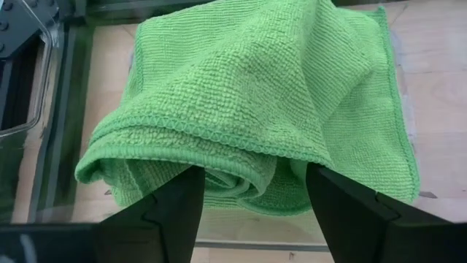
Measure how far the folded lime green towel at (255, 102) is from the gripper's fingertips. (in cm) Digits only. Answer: 4
